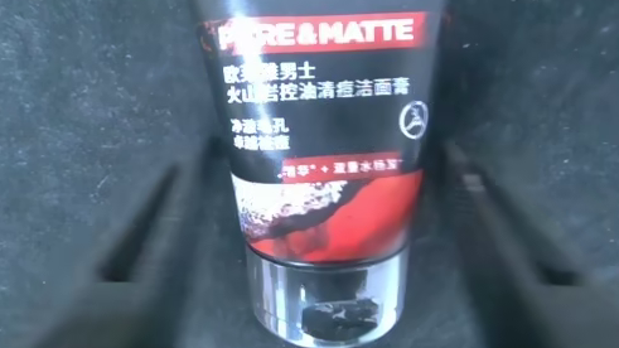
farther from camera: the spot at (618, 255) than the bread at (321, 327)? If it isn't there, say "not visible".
not visible
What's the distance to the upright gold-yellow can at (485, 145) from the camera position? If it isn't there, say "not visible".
not visible
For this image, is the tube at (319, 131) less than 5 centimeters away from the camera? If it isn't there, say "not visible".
no
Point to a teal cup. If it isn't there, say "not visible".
not visible
